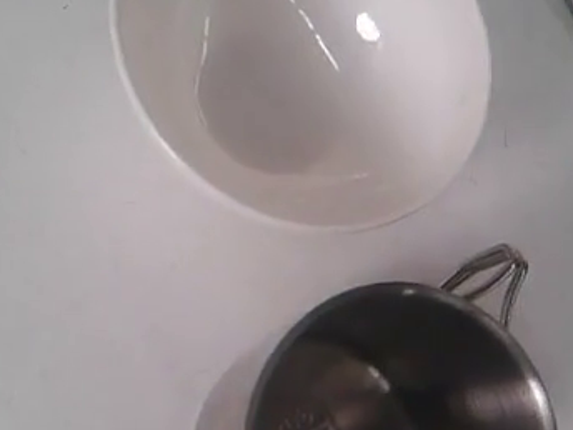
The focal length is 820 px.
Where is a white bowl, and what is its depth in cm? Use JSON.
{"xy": [308, 67], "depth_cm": 28.0}
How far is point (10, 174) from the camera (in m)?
0.249
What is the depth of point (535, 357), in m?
0.293
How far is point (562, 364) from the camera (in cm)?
29.6
